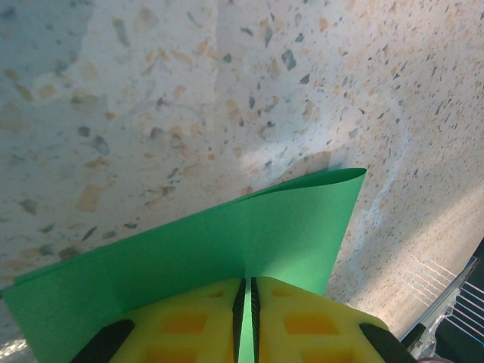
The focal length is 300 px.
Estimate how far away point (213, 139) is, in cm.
6.2
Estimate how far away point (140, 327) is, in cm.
5.9
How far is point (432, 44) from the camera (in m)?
0.10
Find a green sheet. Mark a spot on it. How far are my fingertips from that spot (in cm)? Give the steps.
Where the fingertips would meet: pixel (245, 289), depth ≈ 9.3 cm
Green sheet: pixel (281, 232), depth ≈ 9.0 cm
Forward = object depth − fingertip depth = 9.0 − 9.3 = -0.3 cm
Right of the fingertips ≈ 1.1 cm
Down from the fingertips ≈ -1.9 cm
Total distance = √(forward² + right² + down²) = √((-0.3)² + 1.1² + (-1.9)²) = 2.2 cm
